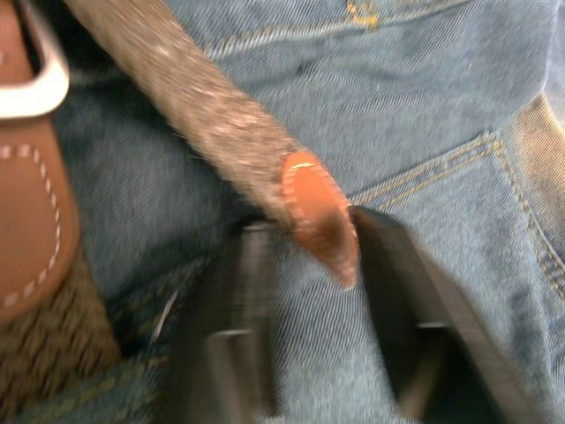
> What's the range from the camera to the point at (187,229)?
Approx. 3.8 in
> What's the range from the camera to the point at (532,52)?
Approx. 7.2 in
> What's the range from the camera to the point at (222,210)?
Approx. 3.9 in
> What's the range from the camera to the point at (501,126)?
Approx. 6.8 in
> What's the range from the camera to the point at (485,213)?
Approx. 5.9 in
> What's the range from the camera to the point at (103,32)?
Approx. 2.9 in
